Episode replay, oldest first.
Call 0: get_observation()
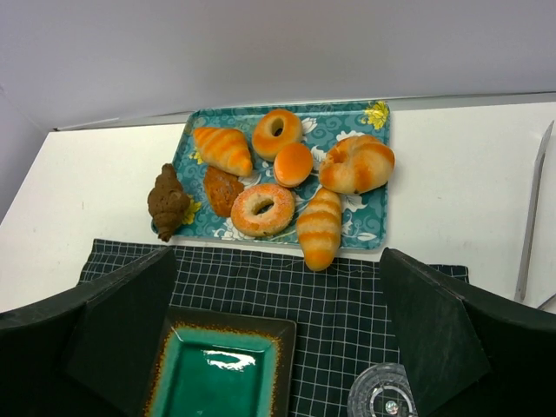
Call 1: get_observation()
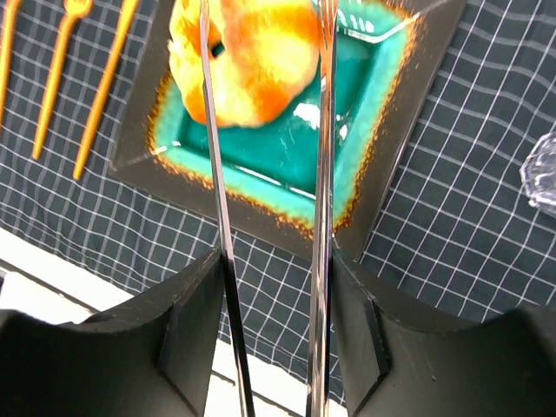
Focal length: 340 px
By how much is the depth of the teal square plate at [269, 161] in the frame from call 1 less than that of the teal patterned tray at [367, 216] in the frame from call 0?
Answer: 232mm
